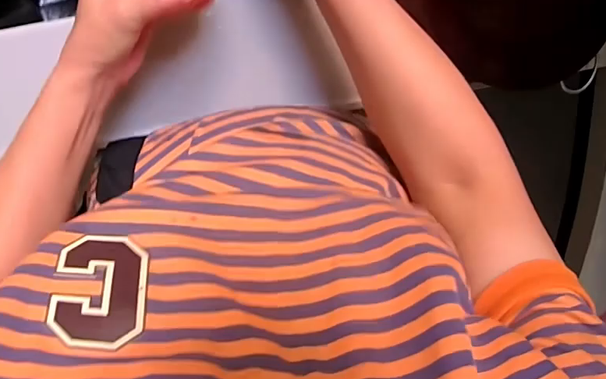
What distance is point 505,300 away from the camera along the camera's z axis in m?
0.232

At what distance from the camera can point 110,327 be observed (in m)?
0.194

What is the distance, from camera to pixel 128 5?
0.262m

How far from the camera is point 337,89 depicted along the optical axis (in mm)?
447

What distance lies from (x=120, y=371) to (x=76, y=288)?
1.93 inches

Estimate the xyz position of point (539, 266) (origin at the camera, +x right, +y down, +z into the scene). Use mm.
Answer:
(130, 45, 237)

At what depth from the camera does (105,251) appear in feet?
0.725

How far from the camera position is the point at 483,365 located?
0.190 metres

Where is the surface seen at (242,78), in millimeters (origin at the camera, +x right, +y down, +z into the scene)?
(-54, -99, 420)

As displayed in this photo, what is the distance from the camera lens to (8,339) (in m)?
0.172

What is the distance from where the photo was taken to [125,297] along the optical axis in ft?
0.675

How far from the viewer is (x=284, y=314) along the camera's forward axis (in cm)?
21.5

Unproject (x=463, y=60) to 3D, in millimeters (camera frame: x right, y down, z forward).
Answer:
(154, -112, 420)
